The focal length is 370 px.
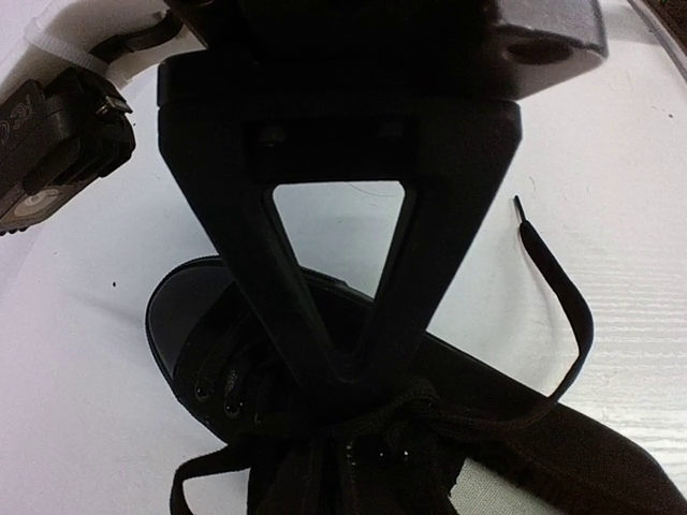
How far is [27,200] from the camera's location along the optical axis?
0.072 meters

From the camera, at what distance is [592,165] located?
17.4cm

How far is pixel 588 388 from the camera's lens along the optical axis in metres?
0.121

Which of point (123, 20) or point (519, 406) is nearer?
point (123, 20)

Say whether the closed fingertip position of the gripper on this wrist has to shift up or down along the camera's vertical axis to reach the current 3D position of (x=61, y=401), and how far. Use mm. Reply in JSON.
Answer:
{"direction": "down", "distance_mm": 68}

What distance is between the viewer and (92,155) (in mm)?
71

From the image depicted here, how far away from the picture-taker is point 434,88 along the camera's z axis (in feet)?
0.179

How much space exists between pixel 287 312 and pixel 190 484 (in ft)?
0.494

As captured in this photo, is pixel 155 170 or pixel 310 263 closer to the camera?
pixel 310 263

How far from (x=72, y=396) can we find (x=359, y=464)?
0.260 m

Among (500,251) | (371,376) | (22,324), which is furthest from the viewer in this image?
(22,324)

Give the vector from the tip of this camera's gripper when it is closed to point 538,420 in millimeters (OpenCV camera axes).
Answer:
(64, 2, 1)

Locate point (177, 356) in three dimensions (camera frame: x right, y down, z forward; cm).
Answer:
(-6.8, 4.6, 14.5)

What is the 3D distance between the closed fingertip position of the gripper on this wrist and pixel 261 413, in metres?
0.037

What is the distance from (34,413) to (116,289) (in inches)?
5.66

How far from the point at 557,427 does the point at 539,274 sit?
0.083 meters

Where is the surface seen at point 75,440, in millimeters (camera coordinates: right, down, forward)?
(-186, 136, 192)

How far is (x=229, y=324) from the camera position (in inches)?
5.65

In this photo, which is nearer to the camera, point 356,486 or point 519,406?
point 356,486

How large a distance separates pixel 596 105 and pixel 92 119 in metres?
0.279

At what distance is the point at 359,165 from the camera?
6.4cm

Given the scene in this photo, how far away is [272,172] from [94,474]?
243 millimetres

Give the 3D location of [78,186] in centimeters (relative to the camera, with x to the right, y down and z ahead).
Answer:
(-7.2, -1.8, 8.5)

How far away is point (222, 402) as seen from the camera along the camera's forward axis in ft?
0.421

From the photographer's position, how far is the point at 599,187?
0.166 metres

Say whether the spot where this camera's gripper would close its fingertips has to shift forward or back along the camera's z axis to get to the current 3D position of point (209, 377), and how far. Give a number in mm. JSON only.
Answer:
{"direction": "forward", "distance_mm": 39}

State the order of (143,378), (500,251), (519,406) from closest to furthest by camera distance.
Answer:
(519,406), (500,251), (143,378)
